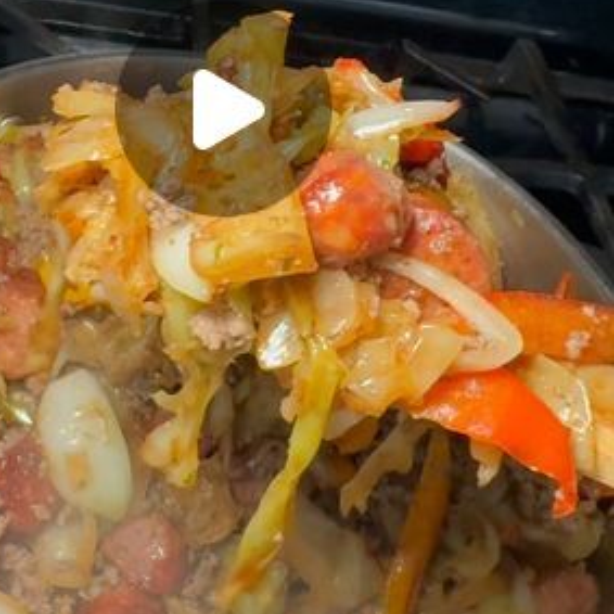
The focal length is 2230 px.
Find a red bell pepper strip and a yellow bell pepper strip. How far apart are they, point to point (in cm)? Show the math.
Red bell pepper strip: pixel (506, 424), depth ≈ 63.4 cm
Yellow bell pepper strip: pixel (398, 586), depth ≈ 71.8 cm
Gap in the image plane ≈ 6.9 cm
Depth gap = 71.8 - 63.4 = 8.4 cm
Total distance = √(gap in the image plane² + depth gap²) = √(6.9² + 8.4²) = 10.9 cm
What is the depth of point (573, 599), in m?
0.732
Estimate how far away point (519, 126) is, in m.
0.865
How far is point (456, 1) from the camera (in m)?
0.916
